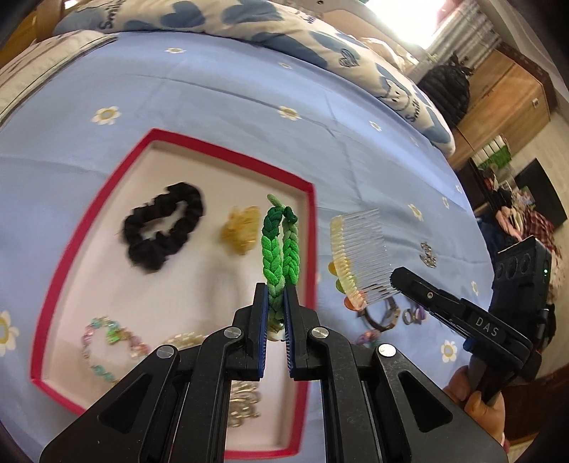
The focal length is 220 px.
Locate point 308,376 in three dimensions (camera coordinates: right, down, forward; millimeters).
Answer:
(12, 51, 67)

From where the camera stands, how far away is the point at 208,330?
161mm

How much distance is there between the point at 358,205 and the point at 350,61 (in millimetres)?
674

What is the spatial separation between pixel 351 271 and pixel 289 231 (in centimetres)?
5.8

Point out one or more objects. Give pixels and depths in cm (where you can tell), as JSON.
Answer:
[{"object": "blue flowered sheet", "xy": [231, 118], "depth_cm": 30.3}, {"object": "green braided bracelet", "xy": [279, 245]}, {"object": "red-rimmed tray", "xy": [213, 297], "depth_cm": 17.7}]

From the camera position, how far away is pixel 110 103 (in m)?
0.22

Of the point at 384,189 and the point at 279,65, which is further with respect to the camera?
the point at 279,65

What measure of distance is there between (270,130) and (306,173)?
0.311ft

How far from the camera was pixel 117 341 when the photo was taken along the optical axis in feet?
0.40

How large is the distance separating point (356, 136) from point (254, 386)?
50.1cm

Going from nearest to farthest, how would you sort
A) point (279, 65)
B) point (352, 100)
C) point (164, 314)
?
point (164, 314) < point (279, 65) < point (352, 100)

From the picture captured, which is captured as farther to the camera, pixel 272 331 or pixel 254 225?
pixel 254 225

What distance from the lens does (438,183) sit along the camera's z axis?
612 mm

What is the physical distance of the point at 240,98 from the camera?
338mm

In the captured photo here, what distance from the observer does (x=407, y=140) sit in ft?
2.16

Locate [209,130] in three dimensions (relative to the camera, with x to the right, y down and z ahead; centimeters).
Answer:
(-9.0, -14.4, 27.3)

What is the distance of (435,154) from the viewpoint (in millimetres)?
795

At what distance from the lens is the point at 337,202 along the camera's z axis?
0.30m
